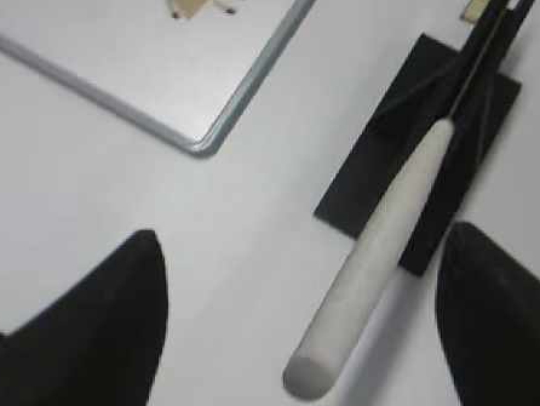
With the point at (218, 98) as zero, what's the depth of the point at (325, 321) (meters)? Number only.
-0.169
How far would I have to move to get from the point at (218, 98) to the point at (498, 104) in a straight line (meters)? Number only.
0.194
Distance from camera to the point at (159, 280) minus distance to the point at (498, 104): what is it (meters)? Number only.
-0.287
